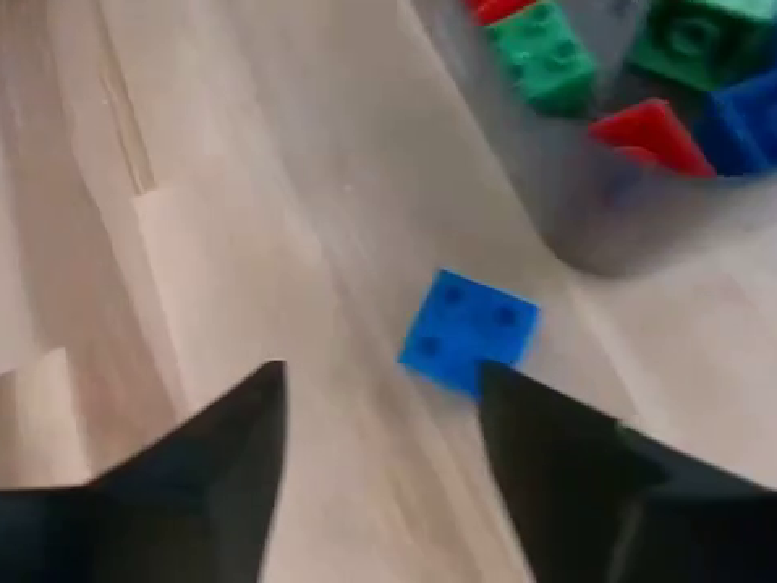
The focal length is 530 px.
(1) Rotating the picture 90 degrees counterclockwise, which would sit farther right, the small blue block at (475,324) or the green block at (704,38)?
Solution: The small blue block.
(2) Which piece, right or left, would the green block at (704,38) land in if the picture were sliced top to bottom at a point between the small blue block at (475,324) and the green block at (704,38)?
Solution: Right.
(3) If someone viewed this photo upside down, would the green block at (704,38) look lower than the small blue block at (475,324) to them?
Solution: Yes.
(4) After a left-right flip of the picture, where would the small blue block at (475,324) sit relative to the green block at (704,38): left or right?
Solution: Right.
